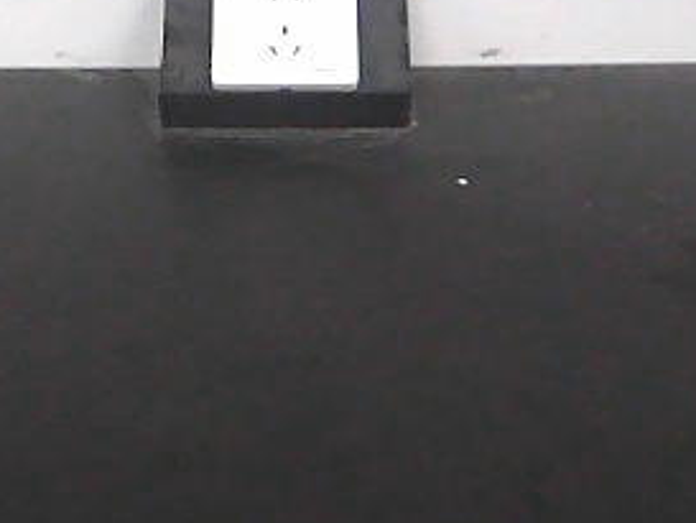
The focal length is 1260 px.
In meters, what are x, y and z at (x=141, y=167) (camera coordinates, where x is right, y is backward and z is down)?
(-0.117, -0.708, -0.053)

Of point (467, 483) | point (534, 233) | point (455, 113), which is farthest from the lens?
point (455, 113)

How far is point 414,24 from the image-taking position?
812 mm

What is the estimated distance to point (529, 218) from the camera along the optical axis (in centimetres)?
66.5

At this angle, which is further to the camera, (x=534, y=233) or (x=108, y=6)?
(x=108, y=6)

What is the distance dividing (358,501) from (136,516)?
0.09 meters

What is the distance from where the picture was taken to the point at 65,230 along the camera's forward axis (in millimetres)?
645

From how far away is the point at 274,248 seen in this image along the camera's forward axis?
635mm

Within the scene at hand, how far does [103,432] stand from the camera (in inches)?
20.12

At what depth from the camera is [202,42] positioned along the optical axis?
2.466ft

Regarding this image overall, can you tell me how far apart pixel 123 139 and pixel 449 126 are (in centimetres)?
19.3

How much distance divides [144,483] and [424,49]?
0.42 metres

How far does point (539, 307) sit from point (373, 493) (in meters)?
0.15

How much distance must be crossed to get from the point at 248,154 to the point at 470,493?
0.978 ft

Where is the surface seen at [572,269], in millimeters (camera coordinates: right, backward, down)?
(109, -624, 4)

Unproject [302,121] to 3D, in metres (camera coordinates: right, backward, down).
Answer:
(-0.027, -0.743, -0.083)

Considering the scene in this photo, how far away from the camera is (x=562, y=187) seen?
691 millimetres

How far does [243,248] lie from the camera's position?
63.5cm

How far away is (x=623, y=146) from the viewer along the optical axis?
73.2cm

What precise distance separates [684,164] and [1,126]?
1.298 feet

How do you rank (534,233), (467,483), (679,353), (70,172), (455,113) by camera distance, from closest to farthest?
(467,483) < (679,353) < (534,233) < (70,172) < (455,113)

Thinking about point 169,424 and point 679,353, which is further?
point 679,353

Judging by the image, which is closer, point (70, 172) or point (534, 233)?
point (534, 233)
